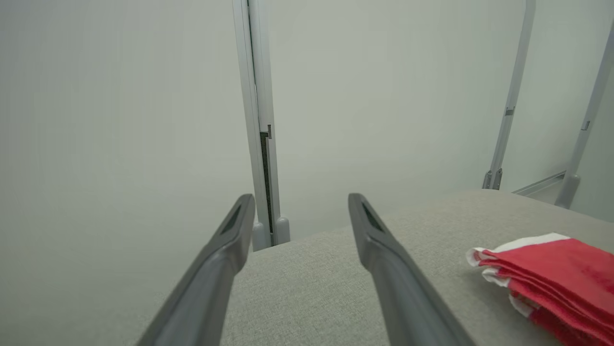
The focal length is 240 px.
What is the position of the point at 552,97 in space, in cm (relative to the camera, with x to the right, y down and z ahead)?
(115.7, -40.5, 104.8)

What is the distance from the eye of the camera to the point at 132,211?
1.706 ft

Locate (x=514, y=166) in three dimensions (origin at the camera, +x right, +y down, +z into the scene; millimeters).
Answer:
(996, -84, 1094)

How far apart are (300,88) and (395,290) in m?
0.59

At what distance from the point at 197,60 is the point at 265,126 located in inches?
7.81

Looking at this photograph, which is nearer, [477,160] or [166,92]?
[166,92]

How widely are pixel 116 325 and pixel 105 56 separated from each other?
460 millimetres

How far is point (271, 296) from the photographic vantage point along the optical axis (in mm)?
259

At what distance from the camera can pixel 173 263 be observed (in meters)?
0.60

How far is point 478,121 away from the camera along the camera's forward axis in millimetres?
906

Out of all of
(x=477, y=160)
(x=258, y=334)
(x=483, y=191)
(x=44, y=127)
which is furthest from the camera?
(x=477, y=160)

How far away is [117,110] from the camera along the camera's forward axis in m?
0.45

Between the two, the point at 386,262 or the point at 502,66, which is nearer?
the point at 386,262

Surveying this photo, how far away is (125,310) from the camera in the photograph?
0.25 metres

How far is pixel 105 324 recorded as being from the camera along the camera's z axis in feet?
0.77

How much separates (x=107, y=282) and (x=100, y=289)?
22 millimetres

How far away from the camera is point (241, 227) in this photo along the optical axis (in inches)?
3.18
